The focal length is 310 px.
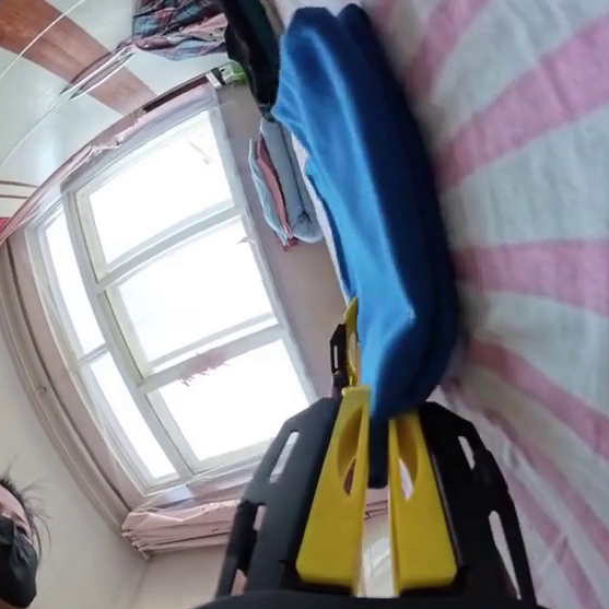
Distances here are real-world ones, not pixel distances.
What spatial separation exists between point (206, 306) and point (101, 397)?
1.527 metres

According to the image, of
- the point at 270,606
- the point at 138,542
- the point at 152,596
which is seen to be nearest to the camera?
the point at 270,606

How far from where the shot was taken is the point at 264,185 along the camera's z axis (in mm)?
1735

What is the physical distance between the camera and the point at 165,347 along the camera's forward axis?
286.0 cm

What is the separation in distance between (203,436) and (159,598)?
1748 millimetres

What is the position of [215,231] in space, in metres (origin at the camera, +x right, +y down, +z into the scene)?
(-0.740, -0.623, 2.586)

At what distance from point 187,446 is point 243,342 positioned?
4.330 feet

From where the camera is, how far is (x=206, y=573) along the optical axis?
2.121 metres

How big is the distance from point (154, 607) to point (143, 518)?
35.42 inches

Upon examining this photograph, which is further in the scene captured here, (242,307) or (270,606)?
(242,307)

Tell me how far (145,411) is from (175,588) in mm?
1764

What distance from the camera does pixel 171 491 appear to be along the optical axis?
8.558 ft

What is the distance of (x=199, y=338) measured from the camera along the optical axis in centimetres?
279.5

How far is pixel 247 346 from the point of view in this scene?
265.8 cm

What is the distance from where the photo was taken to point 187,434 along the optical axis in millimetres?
2939

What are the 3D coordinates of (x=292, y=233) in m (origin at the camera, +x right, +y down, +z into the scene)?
(-0.076, -0.405, 1.789)

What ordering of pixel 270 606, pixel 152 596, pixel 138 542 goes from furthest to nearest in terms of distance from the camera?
pixel 138 542 → pixel 152 596 → pixel 270 606

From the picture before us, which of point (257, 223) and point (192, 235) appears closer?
point (257, 223)

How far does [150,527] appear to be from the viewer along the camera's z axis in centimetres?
238.5

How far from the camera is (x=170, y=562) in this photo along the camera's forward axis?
240.4cm

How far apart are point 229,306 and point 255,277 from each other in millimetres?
353

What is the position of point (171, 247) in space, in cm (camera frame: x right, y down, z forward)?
(-116.8, -53.5, 266.6)
